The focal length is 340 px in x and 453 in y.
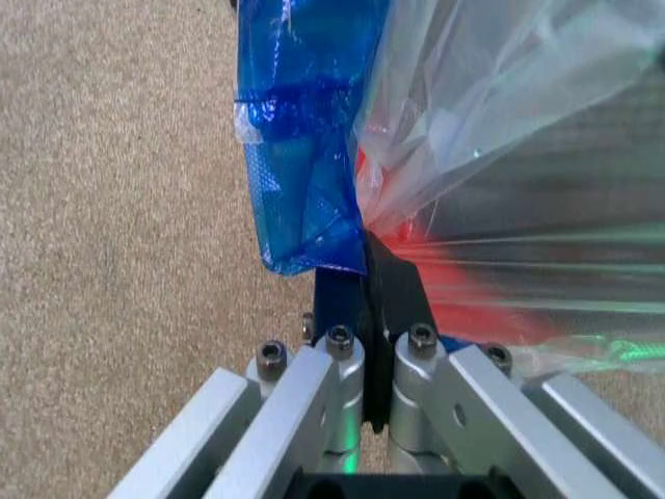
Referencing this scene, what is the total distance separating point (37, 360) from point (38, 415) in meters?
0.031

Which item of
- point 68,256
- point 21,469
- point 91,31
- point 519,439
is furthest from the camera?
point 91,31

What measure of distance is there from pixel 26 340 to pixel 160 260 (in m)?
0.104

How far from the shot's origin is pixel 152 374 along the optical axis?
26.7 cm

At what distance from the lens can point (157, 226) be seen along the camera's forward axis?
0.981ft

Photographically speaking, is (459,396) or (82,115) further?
(82,115)

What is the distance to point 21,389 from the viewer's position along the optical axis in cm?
25.0

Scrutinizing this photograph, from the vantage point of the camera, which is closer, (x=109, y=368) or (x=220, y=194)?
(x=109, y=368)

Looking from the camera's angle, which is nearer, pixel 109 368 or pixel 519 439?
pixel 519 439

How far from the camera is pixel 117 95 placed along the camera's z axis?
0.325 metres

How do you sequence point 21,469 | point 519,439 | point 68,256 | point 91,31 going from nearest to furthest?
1. point 519,439
2. point 21,469
3. point 68,256
4. point 91,31

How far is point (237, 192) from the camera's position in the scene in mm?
320

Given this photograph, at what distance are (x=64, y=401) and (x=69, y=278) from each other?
74 millimetres

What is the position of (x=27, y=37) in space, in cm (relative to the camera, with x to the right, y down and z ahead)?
(-29.3, -15.4, 32.5)

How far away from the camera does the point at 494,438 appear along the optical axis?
6.6 centimetres

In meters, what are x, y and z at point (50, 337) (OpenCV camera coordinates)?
(-0.220, 0.050, 0.262)

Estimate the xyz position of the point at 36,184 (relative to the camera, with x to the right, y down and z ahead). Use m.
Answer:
(-0.255, -0.044, 0.290)

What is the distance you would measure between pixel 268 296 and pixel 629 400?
350 mm

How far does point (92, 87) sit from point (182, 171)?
10.9 cm

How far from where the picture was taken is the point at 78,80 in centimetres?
32.2

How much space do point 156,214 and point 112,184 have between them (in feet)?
0.148

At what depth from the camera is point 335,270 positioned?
11.8 centimetres

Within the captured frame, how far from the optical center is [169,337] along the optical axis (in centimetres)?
27.6
